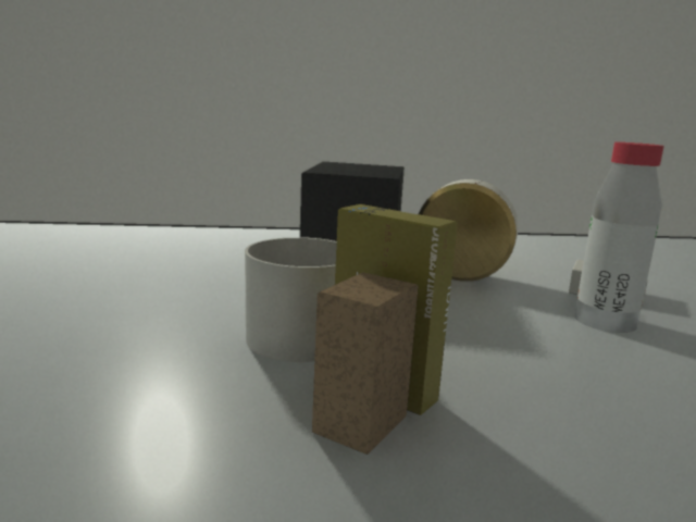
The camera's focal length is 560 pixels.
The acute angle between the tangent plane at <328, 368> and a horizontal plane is 90 deg.
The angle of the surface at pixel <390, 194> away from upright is 0 deg.
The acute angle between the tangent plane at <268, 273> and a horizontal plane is 90 deg.
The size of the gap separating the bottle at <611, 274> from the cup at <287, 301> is 17.0 cm.
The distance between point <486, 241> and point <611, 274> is 10.9 cm.
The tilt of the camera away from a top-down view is 74 deg.
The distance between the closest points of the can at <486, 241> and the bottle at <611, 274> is 6.4 cm.
